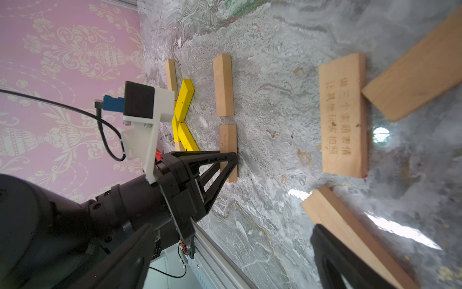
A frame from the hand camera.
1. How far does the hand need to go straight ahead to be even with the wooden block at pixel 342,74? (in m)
0.052 m
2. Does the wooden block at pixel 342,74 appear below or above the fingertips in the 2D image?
Above
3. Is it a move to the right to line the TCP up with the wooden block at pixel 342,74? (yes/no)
Yes
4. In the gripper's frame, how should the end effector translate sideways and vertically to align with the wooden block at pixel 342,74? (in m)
0.073 m to the right, 0.077 m up
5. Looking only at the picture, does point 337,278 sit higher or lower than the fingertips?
Lower
